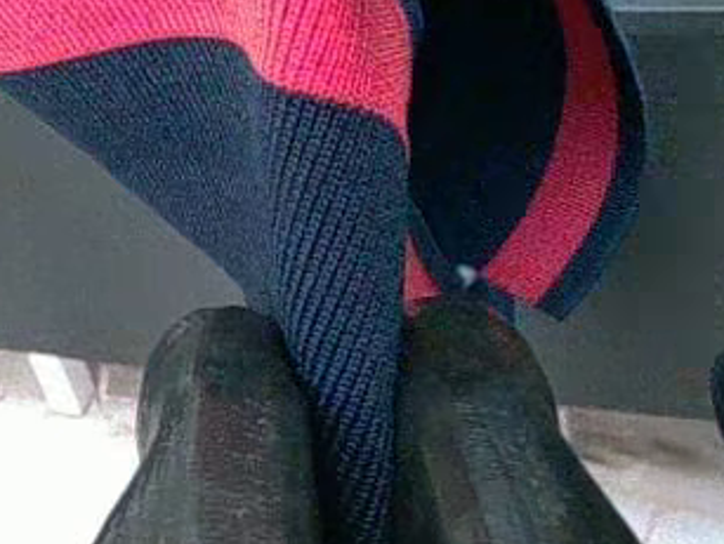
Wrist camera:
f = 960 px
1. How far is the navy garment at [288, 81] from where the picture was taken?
74 mm.
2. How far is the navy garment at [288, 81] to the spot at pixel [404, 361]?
25 mm.
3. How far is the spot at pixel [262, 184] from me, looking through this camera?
79 mm.
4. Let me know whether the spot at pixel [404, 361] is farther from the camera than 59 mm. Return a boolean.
True
